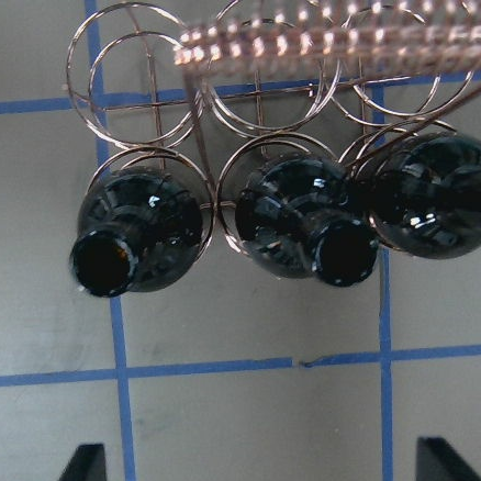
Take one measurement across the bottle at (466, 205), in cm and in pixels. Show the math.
Physical span ≈ 6.4 cm
Edges: (454, 134), (474, 248)
Apparent span = sqrt((474 - 454)^2 + (248 - 134)^2) = 116 px
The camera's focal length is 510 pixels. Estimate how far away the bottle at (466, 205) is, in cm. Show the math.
Distance = focal length * physical span / apparent span = 510 * 6.4 / 116 = 28.1 cm
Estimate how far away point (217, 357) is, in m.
0.46
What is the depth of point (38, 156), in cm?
43.5
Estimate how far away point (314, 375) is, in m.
0.46
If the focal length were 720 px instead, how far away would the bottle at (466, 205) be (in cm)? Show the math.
Distance = focal length * physical span / apparent span = 720 * 6.4 / 116 = 39.7 cm
